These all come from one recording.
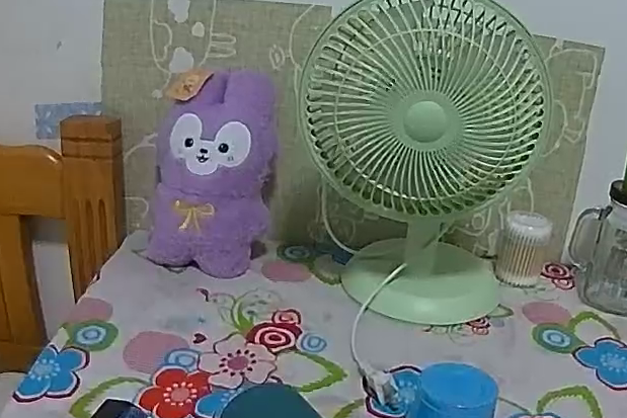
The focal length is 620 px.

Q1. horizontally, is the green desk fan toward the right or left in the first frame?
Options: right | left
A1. right

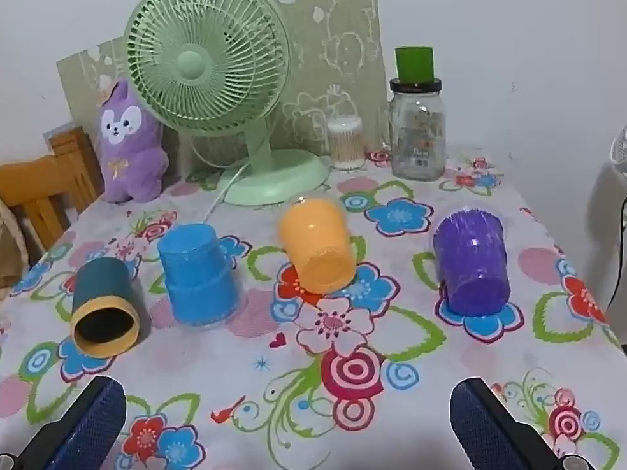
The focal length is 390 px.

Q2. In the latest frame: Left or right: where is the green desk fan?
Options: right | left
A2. left

